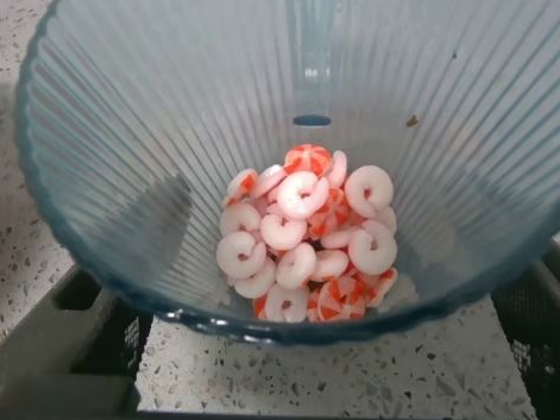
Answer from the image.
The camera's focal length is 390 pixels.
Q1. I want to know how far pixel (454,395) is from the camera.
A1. 130 millimetres.

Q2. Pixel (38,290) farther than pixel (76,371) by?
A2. 92 millimetres.

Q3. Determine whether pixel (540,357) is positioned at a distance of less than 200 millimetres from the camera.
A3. Yes.

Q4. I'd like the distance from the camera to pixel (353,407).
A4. 132 millimetres.

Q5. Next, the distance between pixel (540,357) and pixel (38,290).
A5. 173 millimetres.

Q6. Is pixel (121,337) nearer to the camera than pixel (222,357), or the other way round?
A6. Pixel (121,337).

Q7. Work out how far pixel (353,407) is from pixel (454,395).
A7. 35 millimetres.

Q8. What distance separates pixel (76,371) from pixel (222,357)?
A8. 81 millimetres.

